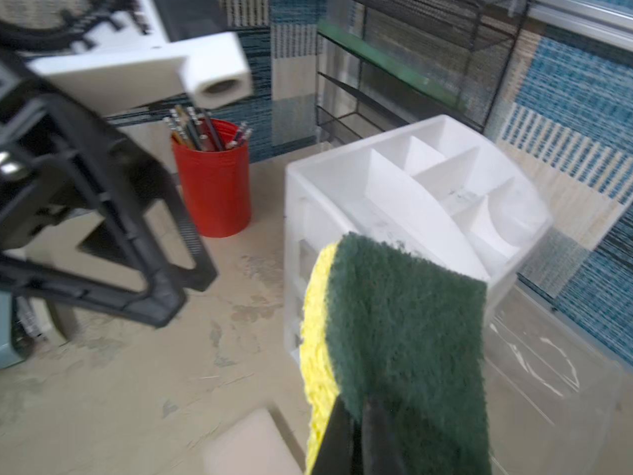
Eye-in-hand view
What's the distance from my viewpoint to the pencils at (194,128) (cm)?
53.8 centimeters
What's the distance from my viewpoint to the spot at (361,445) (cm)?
8.3 centimeters
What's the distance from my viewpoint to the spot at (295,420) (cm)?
41.2 centimeters
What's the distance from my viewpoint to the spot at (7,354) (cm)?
42.9 centimeters
